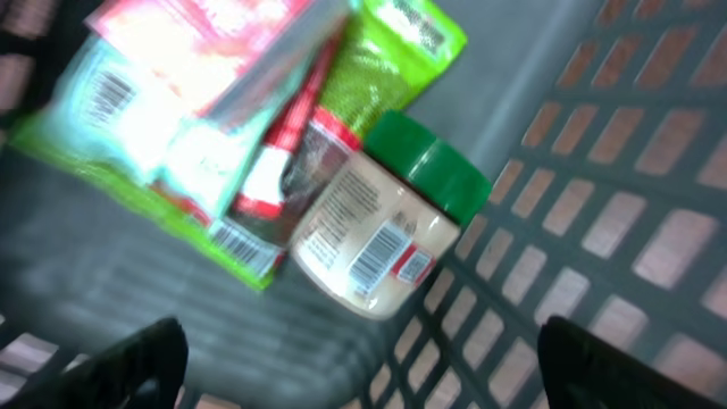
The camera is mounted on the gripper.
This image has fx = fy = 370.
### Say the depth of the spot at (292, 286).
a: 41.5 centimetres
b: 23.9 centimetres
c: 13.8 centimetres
b: 23.9 centimetres

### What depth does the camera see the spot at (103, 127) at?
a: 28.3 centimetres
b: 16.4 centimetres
b: 16.4 centimetres

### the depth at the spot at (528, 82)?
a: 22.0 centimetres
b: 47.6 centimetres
a: 22.0 centimetres

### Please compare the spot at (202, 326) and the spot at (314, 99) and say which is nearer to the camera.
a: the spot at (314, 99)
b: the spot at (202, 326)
a: the spot at (314, 99)

